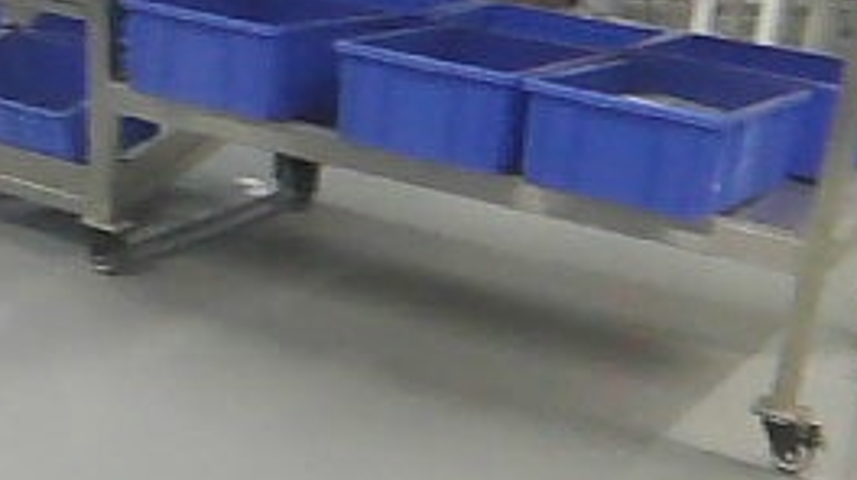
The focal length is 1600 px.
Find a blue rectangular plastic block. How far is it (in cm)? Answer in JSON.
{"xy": [676, 137], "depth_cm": 245.4}
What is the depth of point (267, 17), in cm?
310.5
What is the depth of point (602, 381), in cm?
286.2
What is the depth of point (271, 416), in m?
2.629
